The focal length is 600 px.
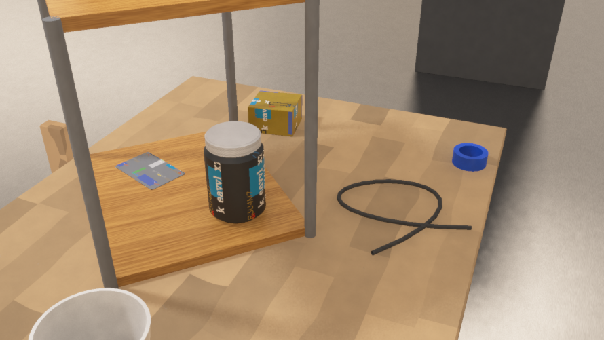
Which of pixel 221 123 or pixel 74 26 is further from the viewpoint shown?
pixel 221 123

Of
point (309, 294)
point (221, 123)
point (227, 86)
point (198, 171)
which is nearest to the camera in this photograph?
point (309, 294)

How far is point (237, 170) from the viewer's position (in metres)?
0.651

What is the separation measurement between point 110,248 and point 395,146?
430mm

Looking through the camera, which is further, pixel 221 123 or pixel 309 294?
pixel 221 123

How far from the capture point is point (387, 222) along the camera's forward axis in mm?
715

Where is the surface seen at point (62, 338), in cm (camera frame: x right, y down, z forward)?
(-19.4, 13.6, 48.2)

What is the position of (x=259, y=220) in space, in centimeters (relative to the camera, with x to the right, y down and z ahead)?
(-5.0, 6.0, 70.0)

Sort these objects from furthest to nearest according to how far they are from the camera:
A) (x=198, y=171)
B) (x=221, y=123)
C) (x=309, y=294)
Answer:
(x=198, y=171), (x=221, y=123), (x=309, y=294)

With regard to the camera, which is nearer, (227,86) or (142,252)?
(142,252)

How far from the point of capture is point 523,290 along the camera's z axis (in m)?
1.557

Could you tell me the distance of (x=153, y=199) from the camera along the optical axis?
738 mm

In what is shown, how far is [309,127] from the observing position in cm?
61.6

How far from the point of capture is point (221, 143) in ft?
2.112

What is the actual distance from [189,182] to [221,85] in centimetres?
34.2

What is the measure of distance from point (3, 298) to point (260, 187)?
0.290m

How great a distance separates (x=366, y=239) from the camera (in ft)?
2.263

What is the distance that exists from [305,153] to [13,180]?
1694mm

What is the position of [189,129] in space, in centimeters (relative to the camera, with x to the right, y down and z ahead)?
(-17.5, -6.3, 92.4)

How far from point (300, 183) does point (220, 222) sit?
0.140m

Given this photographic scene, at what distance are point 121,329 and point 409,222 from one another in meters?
0.355

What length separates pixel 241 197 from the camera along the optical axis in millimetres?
670

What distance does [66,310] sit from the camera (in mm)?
481
